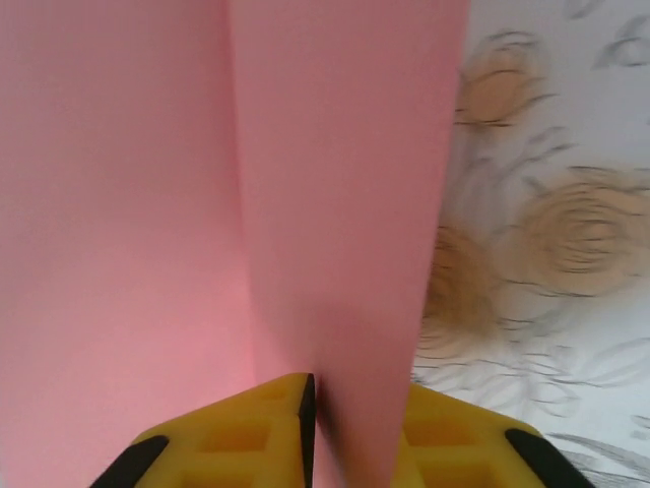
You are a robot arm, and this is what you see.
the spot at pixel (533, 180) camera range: 8.9 cm
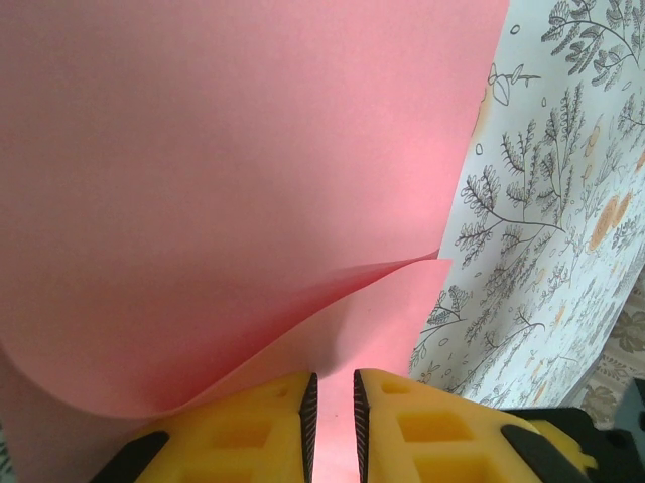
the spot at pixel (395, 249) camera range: 9.8 cm
